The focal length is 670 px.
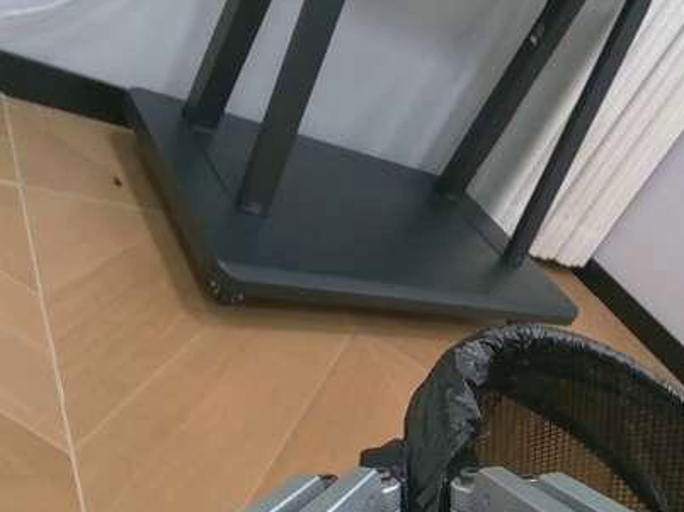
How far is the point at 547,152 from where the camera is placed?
4.148 feet

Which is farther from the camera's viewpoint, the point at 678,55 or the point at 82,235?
the point at 678,55

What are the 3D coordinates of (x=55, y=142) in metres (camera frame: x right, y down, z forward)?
(-0.380, -0.150, 0.928)

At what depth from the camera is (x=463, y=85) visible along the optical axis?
1287 millimetres

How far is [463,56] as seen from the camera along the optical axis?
124.5 cm

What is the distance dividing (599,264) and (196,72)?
3.416 ft

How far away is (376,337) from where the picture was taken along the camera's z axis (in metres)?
0.905

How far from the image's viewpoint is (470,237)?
1.154 m

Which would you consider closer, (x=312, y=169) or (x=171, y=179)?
(x=171, y=179)

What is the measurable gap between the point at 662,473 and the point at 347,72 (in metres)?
0.990

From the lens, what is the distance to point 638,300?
4.780 ft

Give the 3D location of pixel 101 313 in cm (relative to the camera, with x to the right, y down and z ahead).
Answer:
(-24.3, 5.9, 69.1)

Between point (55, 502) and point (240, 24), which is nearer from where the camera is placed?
point (55, 502)

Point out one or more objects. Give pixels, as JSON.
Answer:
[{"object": "mesh wall", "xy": [603, 434]}]

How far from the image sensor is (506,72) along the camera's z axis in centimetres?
119.3

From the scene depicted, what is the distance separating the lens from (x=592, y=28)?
3.896 feet

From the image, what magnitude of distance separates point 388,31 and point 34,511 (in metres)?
0.923

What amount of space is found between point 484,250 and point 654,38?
50.9 cm
